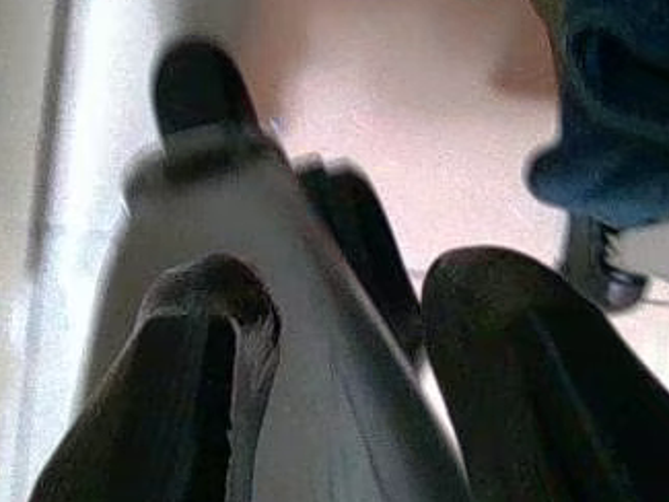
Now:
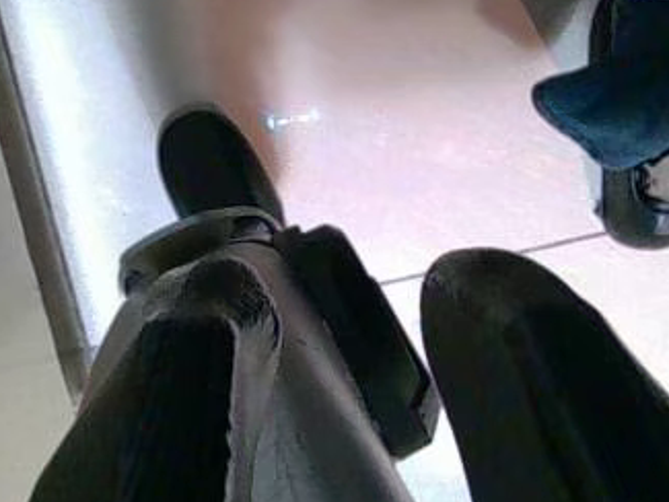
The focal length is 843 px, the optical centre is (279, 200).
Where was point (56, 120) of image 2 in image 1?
[93, 1]
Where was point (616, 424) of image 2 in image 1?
on the gripper
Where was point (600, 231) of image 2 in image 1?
hidden
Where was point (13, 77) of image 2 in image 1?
out of view
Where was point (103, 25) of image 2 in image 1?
out of view
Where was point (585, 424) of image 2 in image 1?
on the gripper
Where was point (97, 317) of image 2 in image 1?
[63, 208]
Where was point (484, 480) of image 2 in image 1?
on the gripper
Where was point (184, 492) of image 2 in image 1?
on the gripper
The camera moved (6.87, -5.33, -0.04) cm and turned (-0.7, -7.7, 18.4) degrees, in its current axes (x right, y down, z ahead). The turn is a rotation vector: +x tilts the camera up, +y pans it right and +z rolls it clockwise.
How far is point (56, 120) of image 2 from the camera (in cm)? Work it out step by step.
Same point in image 1: (93, 1)
Lens distortion: small
Corrected for the turn = (93, 1) rotated by (0.7, 7.7, -18.4) degrees = (154, 45)
Shift in x = 154 - 56 = 98 px
Pixels from centre = 154 - 279 = -125 px
Depth = (focal length × move right - pixels from centre × move ahead) / shift = (843 × 6.87 - (-125) × (-0.04)) / 98 = (5791.41 - 5) / 98 = 5786.41 / 98 = 59.0 cm
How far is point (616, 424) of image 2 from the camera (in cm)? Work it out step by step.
Same point in image 1: it moves with the camera, so can't triangulate
Depth ≈ 6.6 cm
